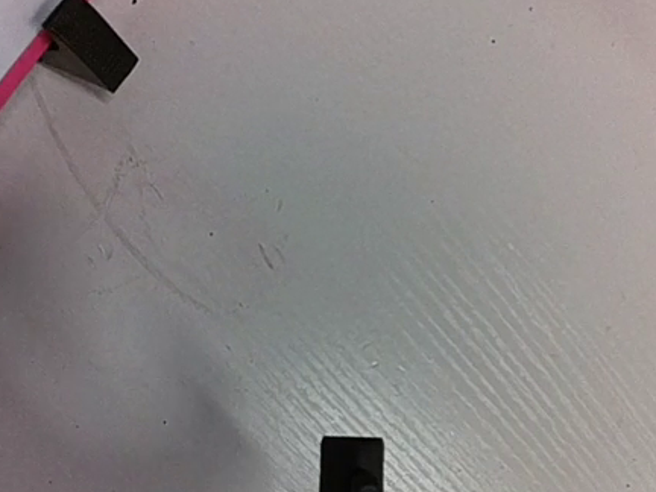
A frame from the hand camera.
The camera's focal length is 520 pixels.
distance camera to the surface at x=524, y=140 - 18.8 cm
distance camera to the surface at x=474, y=3 - 19.7 cm
distance camera to the surface at x=565, y=299 - 17.8 cm
distance camera to the surface at x=529, y=122 - 19.0 cm
distance camera to the surface at x=207, y=345 - 14.5 cm
distance camera to the surface at x=512, y=79 - 19.3 cm
the surface at x=497, y=123 camera depth - 18.6 cm
